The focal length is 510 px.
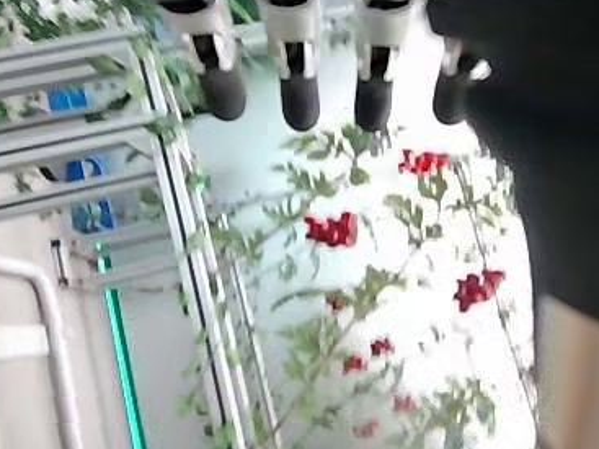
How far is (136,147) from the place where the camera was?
0.822m

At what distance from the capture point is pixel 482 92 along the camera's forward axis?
0.229 ft

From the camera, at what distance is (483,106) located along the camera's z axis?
0.229 ft

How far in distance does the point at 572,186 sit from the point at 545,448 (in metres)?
0.053

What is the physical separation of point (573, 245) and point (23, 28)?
1.586 metres

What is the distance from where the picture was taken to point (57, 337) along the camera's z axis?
56.01 inches

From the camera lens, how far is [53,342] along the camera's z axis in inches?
55.80

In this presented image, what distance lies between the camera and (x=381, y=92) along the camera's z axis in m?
0.176

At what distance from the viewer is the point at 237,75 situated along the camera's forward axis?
0.176 m

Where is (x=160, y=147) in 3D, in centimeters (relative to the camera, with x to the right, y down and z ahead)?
(-20.8, -11.4, 82.3)

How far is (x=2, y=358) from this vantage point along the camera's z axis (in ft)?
4.089

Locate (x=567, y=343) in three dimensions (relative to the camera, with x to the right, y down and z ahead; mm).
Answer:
(41, 18, 72)

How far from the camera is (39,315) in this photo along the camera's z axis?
4.677 ft

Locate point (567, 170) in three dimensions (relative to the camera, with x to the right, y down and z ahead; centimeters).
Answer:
(3.3, -0.7, 6.1)
